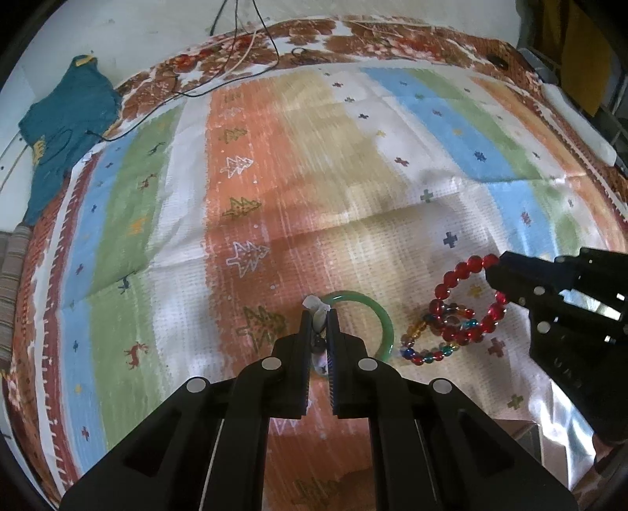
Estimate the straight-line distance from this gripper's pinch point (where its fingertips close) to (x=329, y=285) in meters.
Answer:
0.073

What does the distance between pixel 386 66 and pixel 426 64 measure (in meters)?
0.160

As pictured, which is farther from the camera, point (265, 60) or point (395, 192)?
point (265, 60)

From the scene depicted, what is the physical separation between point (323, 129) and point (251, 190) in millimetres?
134

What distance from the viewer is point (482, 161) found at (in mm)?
265

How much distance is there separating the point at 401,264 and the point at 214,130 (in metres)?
0.322

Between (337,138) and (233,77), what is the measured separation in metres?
0.354

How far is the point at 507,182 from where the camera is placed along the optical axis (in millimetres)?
240

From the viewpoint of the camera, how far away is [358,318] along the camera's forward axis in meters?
0.189

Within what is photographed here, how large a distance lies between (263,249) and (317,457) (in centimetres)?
18.5

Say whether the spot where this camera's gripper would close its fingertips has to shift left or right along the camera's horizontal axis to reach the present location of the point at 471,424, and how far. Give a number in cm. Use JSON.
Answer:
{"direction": "right", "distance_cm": 4.2}

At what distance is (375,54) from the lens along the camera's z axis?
452mm

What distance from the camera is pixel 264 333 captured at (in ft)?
0.602

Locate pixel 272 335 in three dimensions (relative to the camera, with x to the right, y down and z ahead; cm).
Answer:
(-3.7, 6.1, 18.3)

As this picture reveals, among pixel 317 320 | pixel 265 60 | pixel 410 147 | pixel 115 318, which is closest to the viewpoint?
pixel 317 320

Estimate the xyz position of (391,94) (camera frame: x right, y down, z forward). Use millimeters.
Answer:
(130, -292, 341)

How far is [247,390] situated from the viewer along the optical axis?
62mm

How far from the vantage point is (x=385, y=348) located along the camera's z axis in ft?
0.582

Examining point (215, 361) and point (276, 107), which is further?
point (276, 107)

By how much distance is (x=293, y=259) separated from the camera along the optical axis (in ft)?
0.694

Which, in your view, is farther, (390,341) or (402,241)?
(402,241)

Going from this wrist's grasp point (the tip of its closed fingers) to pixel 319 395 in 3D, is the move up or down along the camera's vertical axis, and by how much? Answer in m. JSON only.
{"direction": "down", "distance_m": 0.068}

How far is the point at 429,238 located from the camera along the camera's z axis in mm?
214

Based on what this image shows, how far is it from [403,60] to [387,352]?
676mm

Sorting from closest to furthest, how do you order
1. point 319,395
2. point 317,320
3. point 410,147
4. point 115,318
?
point 317,320
point 319,395
point 115,318
point 410,147

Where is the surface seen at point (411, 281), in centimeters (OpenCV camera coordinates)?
(8.2, 1.9, 20.0)

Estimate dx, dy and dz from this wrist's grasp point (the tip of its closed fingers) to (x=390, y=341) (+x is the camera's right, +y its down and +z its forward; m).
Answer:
(0.058, 0.031, 0.049)
